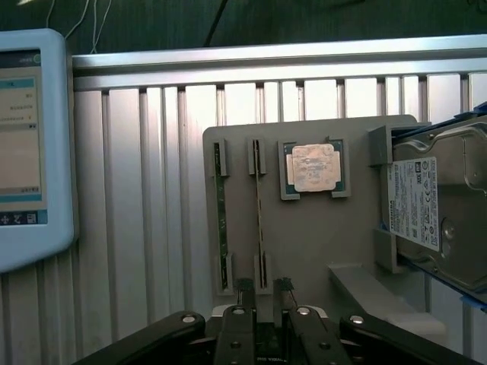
Question: A person facing toward the camera: which side of the ram is the hard drive on for them, right or left?
1) right
2) left
Answer: 2

Question: Scrolling through this picture from its lower end, which of the hard drive or the tablet screen do you come across first?
1) the hard drive
2) the tablet screen
Answer: 1

Question: To drag the hard drive away from the centre of the photo, which way should it be pulled, left or right?
1) left
2) right
Answer: 2

Question: A point further along the ray from the ram past the tablet screen lies on which side of the tablet screen, left or right?
1) right
2) left
Answer: 2

Question: Compared with the left side of the image, does the right side show more or less of the tablet screen?
1) more
2) less
Answer: 2

